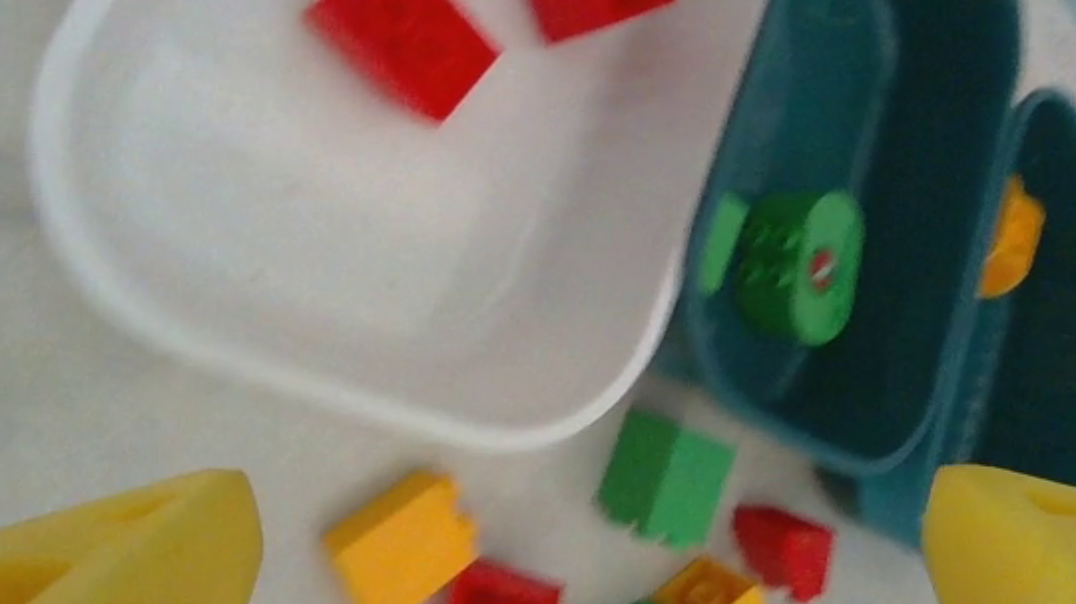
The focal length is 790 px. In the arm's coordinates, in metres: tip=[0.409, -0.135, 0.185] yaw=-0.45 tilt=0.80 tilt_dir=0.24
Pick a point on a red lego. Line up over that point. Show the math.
Red lego: pixel (385, 12)
Where the gripper would land: (306, 386)
Gap right in the picture ~ 0.035 m
Gap up in the picture ~ 0.096 m
Picture right, in the arm's axes = (cos(yaw), sin(yaw)) = (cos(-0.45), sin(-0.45)) = (0.900, -0.435)
Picture up, in the arm's axes = (-sin(yaw), cos(yaw)) = (0.435, 0.900)
Move = gap right * picture right + gap up * picture up = 0.035 * (0.900, -0.435) + 0.096 * (0.435, 0.900) = (0.073, 0.071) m
Target = tip + move = (0.409, -0.135) + (0.073, 0.071) = (0.482, -0.064) m
Length of the move = sqrt(0.073**2 + 0.071**2) = 0.102 m
Lined up before moving (within 0.02 m)? 0.102 >= 0.02, so no
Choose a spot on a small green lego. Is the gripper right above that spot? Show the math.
Small green lego: pixel (668, 471)
Where the gripper would land: (306, 386)
Gap right in the picture ~ 0.140 m
Gap up in the picture ~ -0.052 m
Picture right, in the arm's axes = (cos(yaw), sin(yaw)) = (cos(-0.45), sin(-0.45)) = (0.900, -0.435)
Picture up, in the arm's axes = (-sin(yaw), cos(yaw)) = (0.435, 0.900)
Move = gap right * picture right + gap up * picture up = 0.140 * (0.900, -0.435) + (-0.052) * (0.435, 0.900) = (0.103, -0.108) m
Target = tip + move = (0.409, -0.135) + (0.103, -0.108) = (0.512, -0.243) m
Length of the move = sqrt(0.103**2 + (-0.108)**2) = 0.149 m
Lined up (within 0.02 m)? 0.149 >= 0.02, so no
